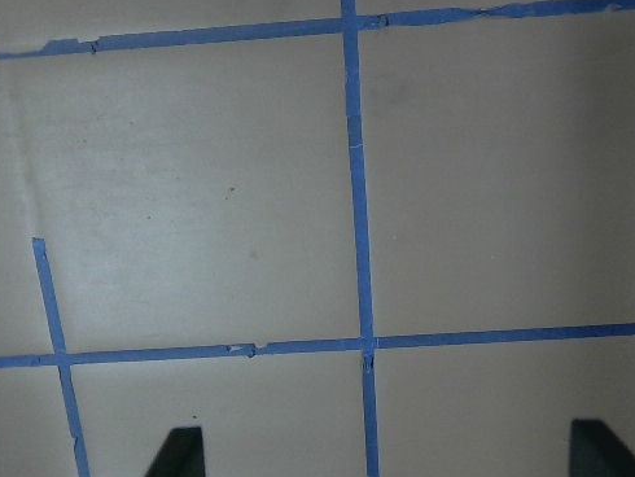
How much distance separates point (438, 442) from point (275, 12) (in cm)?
36.0

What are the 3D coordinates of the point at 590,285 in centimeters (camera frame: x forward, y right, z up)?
(44.9, 20.8, -3.6)

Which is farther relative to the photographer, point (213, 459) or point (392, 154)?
point (213, 459)

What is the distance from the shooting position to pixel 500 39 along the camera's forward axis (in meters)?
0.40

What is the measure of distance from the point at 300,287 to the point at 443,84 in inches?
7.28

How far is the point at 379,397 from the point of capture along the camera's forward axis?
489 mm

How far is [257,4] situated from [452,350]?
11.69 inches

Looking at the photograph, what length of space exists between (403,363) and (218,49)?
0.906 ft

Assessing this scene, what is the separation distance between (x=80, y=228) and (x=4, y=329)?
111 mm

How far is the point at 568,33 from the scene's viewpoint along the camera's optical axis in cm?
39.9

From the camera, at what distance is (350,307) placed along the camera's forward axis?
18.42 inches

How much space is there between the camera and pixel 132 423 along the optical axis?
510 mm

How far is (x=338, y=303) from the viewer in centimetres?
46.7

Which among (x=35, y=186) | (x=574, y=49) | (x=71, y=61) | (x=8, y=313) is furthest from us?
(x=8, y=313)

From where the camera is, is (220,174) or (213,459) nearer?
(220,174)

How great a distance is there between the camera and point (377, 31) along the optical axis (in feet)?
1.34

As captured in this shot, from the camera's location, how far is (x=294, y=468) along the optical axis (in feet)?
1.68

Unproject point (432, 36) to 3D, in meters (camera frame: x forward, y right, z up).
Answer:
(0.406, 0.079, 0.139)

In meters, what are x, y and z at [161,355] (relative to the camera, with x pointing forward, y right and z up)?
(0.490, -0.125, -0.094)

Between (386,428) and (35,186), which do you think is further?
(386,428)

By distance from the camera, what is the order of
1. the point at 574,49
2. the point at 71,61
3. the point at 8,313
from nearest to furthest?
the point at 574,49
the point at 71,61
the point at 8,313

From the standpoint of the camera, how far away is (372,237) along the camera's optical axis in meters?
0.45

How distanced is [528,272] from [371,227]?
12.4 centimetres
